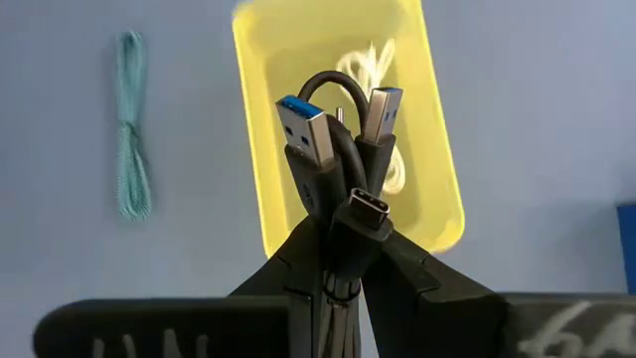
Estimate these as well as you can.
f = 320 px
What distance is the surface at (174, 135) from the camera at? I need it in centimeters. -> 27.4 centimeters.
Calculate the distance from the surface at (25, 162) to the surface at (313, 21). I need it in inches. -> 10.9 inches.
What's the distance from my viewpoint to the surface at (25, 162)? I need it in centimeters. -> 27.9 centimeters.
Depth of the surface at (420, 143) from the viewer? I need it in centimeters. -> 25.8 centimeters.
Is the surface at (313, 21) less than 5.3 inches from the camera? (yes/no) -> No.
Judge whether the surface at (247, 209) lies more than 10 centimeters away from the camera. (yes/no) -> Yes.
